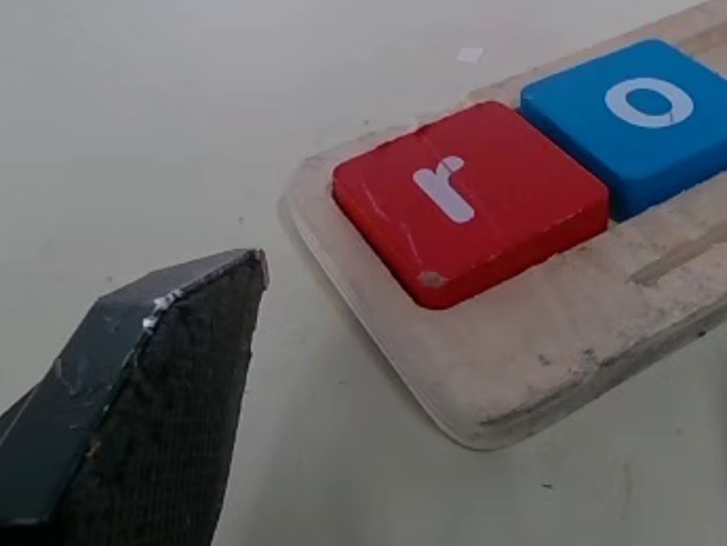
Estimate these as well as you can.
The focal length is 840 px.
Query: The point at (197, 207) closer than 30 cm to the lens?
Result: yes
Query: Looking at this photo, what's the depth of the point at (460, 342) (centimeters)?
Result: 11.0 cm
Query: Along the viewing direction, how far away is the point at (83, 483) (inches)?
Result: 2.6 in
